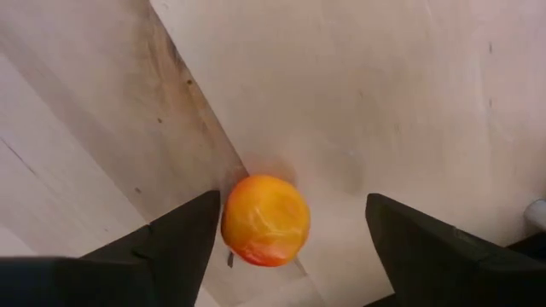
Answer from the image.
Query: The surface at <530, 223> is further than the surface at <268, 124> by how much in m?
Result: 0.03 m
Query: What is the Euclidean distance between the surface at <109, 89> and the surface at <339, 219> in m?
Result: 0.10 m
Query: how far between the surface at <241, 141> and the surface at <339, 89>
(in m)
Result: 0.04 m
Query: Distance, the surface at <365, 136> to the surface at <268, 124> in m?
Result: 0.04 m
